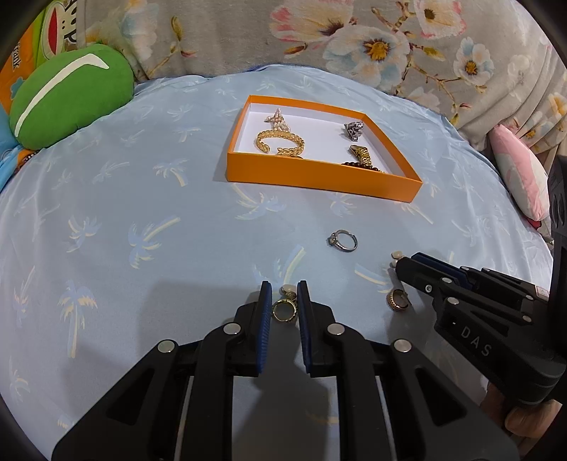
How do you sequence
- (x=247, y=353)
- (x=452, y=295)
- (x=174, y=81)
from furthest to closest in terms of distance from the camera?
(x=174, y=81) → (x=452, y=295) → (x=247, y=353)

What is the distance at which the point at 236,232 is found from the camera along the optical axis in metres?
0.16

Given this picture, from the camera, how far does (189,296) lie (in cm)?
12.0

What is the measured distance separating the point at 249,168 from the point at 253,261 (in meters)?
0.09

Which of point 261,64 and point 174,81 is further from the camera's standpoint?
point 261,64

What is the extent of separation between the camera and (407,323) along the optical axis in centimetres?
12.7

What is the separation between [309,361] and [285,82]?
483 mm

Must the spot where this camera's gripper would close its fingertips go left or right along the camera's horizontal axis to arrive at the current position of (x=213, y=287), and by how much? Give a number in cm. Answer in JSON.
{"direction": "left", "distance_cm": 4.4}

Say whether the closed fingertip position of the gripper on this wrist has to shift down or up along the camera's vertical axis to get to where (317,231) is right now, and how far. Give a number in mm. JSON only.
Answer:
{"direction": "up", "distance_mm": 34}

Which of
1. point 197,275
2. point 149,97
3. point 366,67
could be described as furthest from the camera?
point 366,67

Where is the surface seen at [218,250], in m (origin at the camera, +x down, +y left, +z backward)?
(0.014, 0.046, -0.146)

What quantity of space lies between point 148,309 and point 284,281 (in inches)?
3.53

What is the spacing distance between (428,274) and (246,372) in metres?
0.13

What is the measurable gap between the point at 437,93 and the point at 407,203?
0.51m

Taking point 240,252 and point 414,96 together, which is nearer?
point 240,252

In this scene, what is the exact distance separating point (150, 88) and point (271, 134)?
1.219ft

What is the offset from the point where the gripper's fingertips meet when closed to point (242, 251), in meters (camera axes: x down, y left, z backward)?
(-0.020, 0.029, -0.019)

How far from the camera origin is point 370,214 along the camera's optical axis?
0.20 m

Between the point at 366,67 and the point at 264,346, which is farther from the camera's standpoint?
the point at 366,67

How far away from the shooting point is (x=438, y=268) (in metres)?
0.12

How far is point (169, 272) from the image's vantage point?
0.13 metres

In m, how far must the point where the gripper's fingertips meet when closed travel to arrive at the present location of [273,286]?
0.007

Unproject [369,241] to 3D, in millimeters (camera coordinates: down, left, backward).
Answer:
(10, -72, -173)

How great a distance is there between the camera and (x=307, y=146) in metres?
0.27

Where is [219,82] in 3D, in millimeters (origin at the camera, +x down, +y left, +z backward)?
(-313, 136, -371)

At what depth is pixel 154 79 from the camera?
0.38m

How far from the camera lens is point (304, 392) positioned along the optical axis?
0.307 ft
